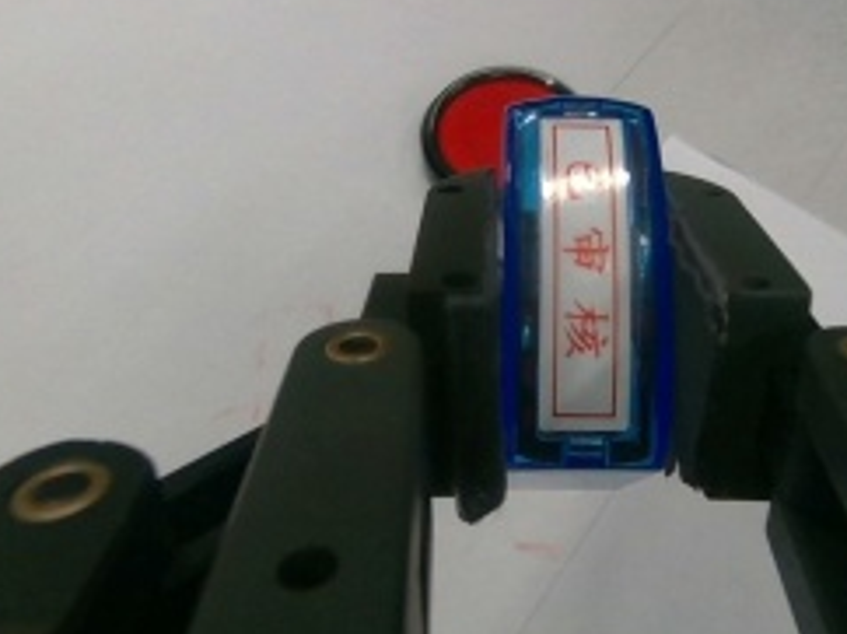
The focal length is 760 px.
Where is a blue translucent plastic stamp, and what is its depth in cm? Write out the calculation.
Location: (586, 281)
Edges: (584, 99), (589, 467)
Size in pixels = √((589 − 584)² + (467 − 99)²) = 368 px
True size ≈ 5.2 cm
Depth = focal length × true size ÷ size in pixels = 760 × 5.2 ÷ 368 = 10.7 cm
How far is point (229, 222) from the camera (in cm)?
28.2
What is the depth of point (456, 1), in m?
0.344
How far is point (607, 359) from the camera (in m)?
0.101
